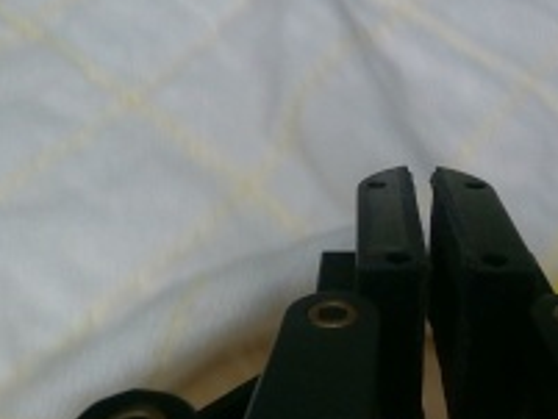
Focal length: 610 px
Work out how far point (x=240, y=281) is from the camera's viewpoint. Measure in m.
Point (x=240, y=281) sits about 0.154 m away.

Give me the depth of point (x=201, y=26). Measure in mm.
Close to 195 mm.

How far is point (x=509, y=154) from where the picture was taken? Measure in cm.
16.8 cm, roughly.

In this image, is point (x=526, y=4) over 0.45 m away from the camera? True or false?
False.

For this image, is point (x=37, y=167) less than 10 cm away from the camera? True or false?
False.

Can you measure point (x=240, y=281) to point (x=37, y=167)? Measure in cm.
6.5 cm or so.

